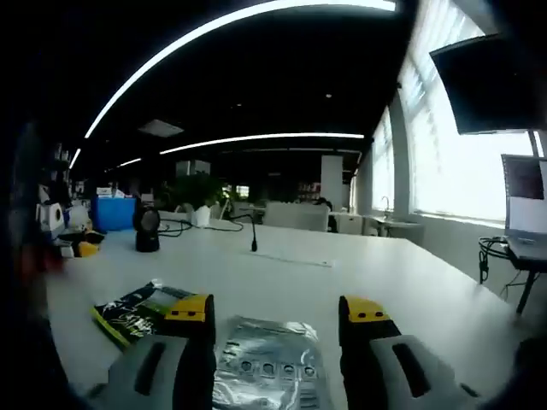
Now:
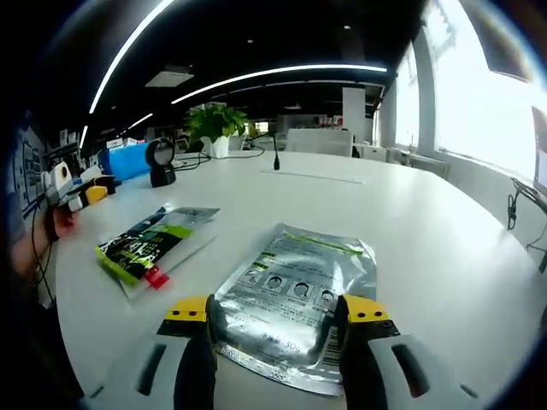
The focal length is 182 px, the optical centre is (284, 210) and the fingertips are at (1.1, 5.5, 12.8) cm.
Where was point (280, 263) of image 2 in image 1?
[245, 350]
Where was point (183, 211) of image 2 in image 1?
[171, 292]
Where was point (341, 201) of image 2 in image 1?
[311, 288]
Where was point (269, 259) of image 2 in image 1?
[235, 348]
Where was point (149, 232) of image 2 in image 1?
[143, 308]
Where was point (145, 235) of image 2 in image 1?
[139, 309]
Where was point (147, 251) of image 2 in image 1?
[145, 327]
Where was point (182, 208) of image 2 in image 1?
[169, 289]
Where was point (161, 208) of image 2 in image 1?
[150, 283]
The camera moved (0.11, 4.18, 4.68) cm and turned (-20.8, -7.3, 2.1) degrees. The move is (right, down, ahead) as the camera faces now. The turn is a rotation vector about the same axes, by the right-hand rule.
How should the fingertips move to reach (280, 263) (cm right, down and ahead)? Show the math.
In image 1: (245, 350)
Lens distortion: too large to triangulate
Depth by eye ≈ 16.0 cm
Right of the camera = (x - centre x) * depth / focal length = (280 - 284) * 16.0 / 182 = -0.4 cm
Down from the camera = (y - centre y) * depth / focal length = (263 - 210) * 16.0 / 182 = 4.7 cm
From the fingertips = (right, down, depth) - fingertips = (-0.4, 4.7, 16.0) - (1.1, 5.5, 12.8) = (-1.5, -0.8, 3.2) cm
Would the fingertips close on that exact spot? no
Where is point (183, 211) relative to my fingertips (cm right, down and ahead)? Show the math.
In image 1: (171, 292)
Lens distortion: too large to triangulate
Depth by eye ≈ 23.5 cm
Right of the camera ≈ -14.6 cm
Down from the camera ≈ 0.1 cm
From the fingertips = (right, down, depth) - fingertips = (-14.6, 0.1, 23.5) - (1.1, 5.5, 12.8) = (-15.7, -5.4, 10.7) cm
Would the fingertips close on that exact spot? no
